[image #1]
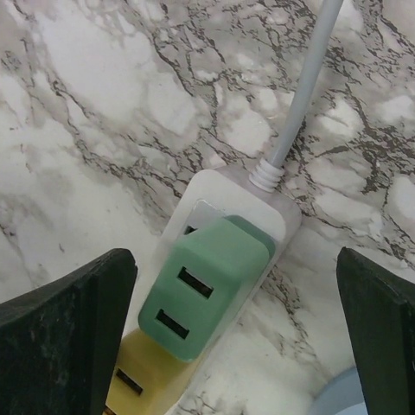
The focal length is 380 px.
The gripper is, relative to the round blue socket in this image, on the left.
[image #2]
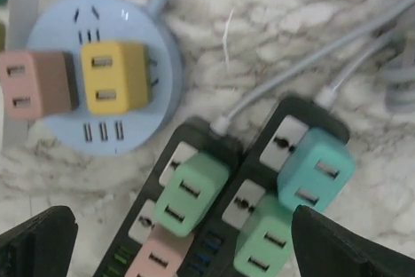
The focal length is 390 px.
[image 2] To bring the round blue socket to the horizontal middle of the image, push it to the right.
